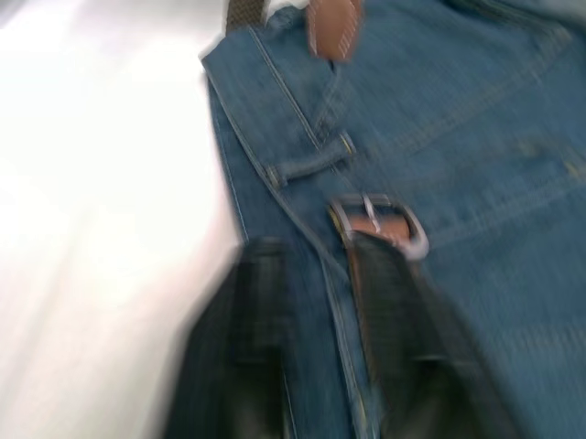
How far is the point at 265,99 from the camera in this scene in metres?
0.21

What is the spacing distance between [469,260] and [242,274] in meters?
0.13

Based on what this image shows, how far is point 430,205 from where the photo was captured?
177 mm

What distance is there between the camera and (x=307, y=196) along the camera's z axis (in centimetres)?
17.5

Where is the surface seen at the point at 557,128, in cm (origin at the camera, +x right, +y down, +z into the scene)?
(16.6, -5.6, 22.1)

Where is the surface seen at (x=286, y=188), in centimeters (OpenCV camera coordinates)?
(-0.3, -1.4, 17.7)

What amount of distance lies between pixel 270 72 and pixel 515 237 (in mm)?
163

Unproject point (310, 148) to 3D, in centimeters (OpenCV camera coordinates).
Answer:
(1.0, -3.7, 19.1)

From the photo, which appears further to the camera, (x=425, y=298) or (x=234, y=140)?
(x=234, y=140)

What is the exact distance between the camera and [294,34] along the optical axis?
0.23m

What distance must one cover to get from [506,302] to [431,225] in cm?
4.6

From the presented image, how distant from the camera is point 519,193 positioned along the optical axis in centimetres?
18.8

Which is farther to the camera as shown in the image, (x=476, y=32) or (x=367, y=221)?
(x=476, y=32)

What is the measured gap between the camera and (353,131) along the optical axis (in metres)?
0.20

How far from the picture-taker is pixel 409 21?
0.27m

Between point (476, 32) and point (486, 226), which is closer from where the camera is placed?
point (486, 226)

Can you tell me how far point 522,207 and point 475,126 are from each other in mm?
60

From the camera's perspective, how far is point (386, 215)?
169 millimetres

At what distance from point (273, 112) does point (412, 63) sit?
11.1 centimetres

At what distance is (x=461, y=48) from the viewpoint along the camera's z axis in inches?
10.17

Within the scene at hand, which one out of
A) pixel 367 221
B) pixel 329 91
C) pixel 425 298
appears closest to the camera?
pixel 425 298

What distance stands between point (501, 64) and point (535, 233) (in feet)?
0.46

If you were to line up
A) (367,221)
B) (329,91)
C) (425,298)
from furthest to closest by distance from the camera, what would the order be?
(329,91) > (367,221) > (425,298)
